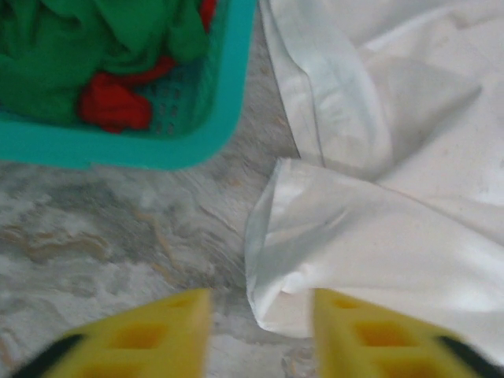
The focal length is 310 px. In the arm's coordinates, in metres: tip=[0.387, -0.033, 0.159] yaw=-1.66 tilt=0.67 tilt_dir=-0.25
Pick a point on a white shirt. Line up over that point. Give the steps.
White shirt: pixel (370, 237)
Where the gripper would land: (235, 276)
Offset right in the image ≈ 0.108 m
Offset up in the image ≈ 0.030 m
Image right, in the arm's axes = (cos(yaw), sin(yaw)) = (cos(-1.66), sin(-1.66)) = (-0.089, -0.996)
Image up, in the arm's axes = (-sin(yaw), cos(yaw)) = (0.996, -0.089)
Move = offset right · image right + offset up · image up = 0.108 · (-0.089, -0.996) + 0.030 · (0.996, -0.089) = (0.020, -0.110) m
Goal = tip + move = (0.387, -0.033) + (0.020, -0.110) = (0.407, -0.143) m
Distance to move = √(0.020² + (-0.110)²) = 0.112 m
Lined up to begin with (within 0.02 m)? 0.112 ≥ 0.02, so no
